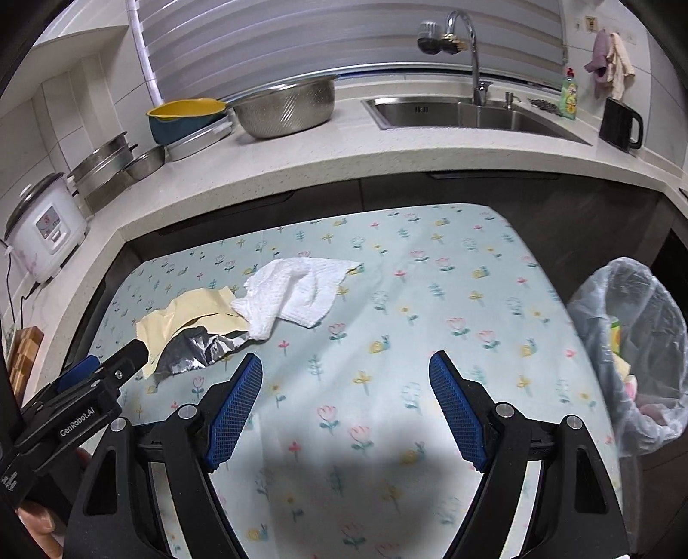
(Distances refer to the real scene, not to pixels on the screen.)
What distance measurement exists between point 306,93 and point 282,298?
0.440 m

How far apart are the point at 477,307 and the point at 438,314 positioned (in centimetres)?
4.0

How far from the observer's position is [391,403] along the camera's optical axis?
0.622 feet

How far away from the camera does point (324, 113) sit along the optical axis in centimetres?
49.7

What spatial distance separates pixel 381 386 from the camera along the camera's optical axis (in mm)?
200

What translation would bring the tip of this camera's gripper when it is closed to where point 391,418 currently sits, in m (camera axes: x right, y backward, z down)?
(0.033, -0.052, 0.060)

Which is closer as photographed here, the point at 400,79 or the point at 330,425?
the point at 330,425

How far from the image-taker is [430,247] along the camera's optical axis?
0.294m

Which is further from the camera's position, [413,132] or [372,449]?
[413,132]

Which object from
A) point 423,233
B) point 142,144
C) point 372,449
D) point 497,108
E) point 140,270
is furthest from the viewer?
point 142,144

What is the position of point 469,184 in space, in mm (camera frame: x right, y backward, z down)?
(209, -392, -178)

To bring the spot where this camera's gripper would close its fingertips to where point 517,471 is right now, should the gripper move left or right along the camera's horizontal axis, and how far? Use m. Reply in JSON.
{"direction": "right", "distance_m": 0.043}

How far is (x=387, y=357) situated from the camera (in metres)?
0.216

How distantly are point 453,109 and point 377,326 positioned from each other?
0.820 meters

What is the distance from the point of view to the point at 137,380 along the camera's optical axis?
0.773 feet

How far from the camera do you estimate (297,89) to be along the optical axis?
16.08 inches

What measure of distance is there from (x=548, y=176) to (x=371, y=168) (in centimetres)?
34.6

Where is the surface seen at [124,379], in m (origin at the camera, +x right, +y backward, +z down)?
(-0.137, -0.115, 0.056)

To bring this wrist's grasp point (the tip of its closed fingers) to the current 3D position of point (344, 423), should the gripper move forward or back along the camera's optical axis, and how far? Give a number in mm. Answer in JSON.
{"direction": "forward", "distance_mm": 55}

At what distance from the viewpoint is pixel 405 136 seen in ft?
1.274

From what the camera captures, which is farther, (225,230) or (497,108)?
(497,108)

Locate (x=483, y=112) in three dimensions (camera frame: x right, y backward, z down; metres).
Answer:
(0.447, -0.640, -0.574)

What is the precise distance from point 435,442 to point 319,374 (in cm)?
10.9

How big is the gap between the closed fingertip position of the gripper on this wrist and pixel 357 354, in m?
0.095

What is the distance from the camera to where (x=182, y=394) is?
21.8 cm

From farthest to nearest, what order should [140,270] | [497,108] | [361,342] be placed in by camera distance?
[497,108] > [140,270] > [361,342]

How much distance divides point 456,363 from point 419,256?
131 millimetres
